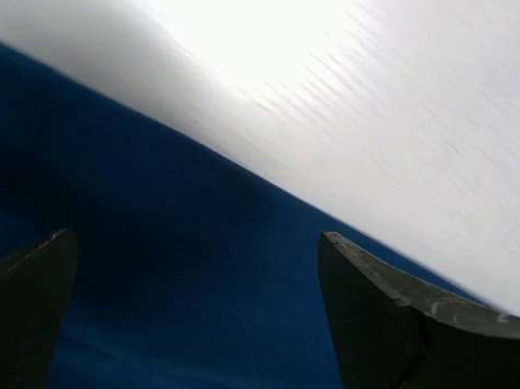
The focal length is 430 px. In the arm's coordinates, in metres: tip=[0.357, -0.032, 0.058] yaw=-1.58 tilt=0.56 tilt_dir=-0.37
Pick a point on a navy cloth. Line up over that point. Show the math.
Navy cloth: at (195, 346)
Spot straight below the gripper: (177, 196)
Gap right in the image ≈ 0.007 m
Gap up in the image ≈ -0.083 m
Image right, in the arm's axes = (cos(yaw), sin(yaw)) = (cos(-1.58), sin(-1.58)) = (-0.009, -1.000)
Image up, in the arm's axes = (-sin(yaw), cos(yaw)) = (1.000, -0.009)
Move = gap right × image right + gap up × image up = 0.007 × (-0.009, -1.000) + (-0.083) × (1.000, -0.009) = (-0.083, -0.006) m
Goal = tip + move = (0.357, -0.032) + (-0.083, -0.006) = (0.274, -0.038) m
Length of the move = √((-0.083)² + (-0.006)²) = 0.083 m
Lined up already (within 0.02 m)? 0.083 ≥ 0.02, so no
